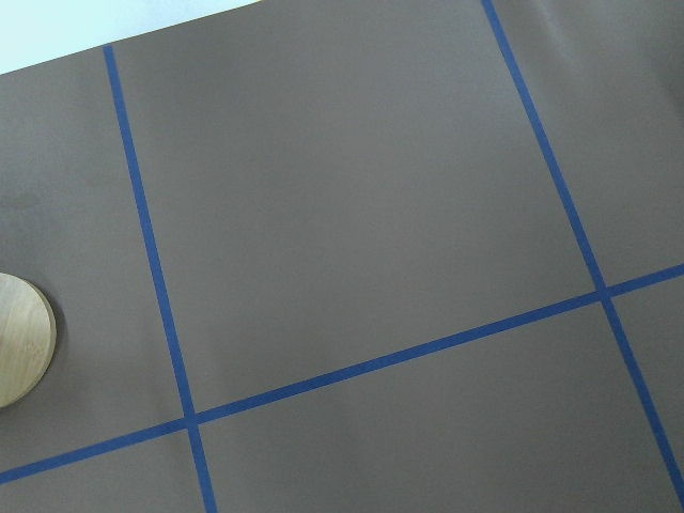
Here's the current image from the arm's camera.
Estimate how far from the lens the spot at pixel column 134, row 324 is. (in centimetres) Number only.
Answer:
47.2
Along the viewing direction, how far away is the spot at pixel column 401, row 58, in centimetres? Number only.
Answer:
51.6
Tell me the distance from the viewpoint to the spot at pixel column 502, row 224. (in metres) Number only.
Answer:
0.480
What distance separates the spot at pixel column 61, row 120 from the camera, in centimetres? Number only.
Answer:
51.4
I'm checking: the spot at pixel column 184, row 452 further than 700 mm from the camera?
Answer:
no
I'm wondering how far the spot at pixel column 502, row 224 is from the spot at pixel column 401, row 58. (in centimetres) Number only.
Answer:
20.2
